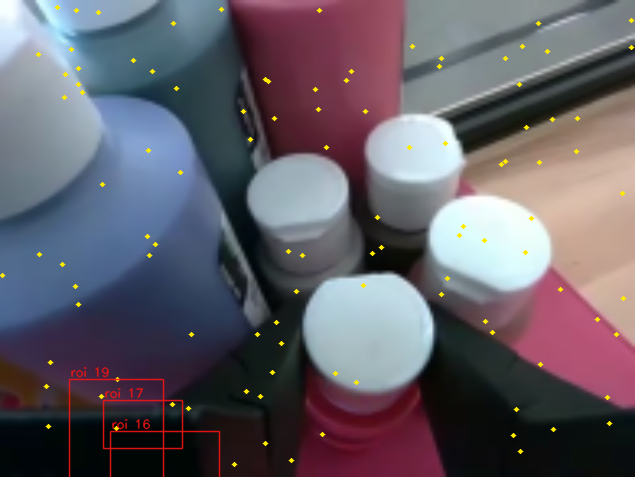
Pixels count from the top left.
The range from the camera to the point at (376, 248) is 13.0 cm.
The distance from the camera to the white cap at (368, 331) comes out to 8.3 cm.
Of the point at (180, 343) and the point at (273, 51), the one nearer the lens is the point at (180, 343).
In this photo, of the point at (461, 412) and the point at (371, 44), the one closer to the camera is the point at (461, 412).
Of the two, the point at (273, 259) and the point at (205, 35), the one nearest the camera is the point at (205, 35).
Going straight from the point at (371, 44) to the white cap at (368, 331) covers 7.1 cm.
